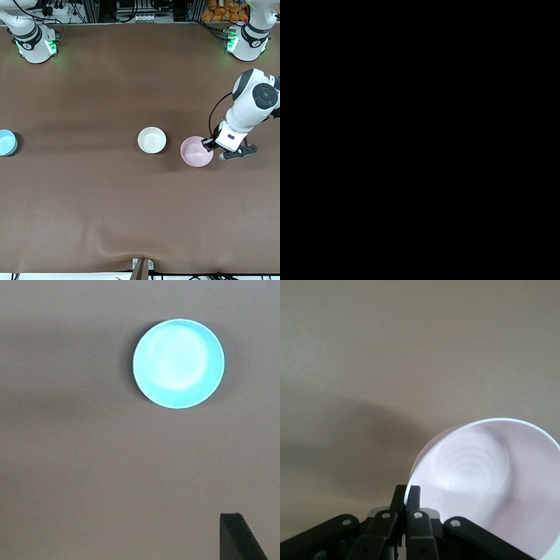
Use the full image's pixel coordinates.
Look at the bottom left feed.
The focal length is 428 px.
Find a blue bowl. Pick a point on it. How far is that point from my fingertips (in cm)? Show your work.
Where the fingertips would meet: at (94, 521), depth ≈ 16.4 cm
Blue bowl: at (178, 364), depth ≈ 59.0 cm
Forward = object depth − fingertip depth = 59.0 − 16.4 = 42.6 cm
Right of the fingertips ≈ 8.7 cm
Down from the fingertips ≈ -6.3 cm
Distance = √(forward² + right² + down²) = √(42.6² + 8.7² + (-6.3)²) = 43.9 cm
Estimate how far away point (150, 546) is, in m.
0.656
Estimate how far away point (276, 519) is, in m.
0.643
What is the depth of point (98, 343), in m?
0.591
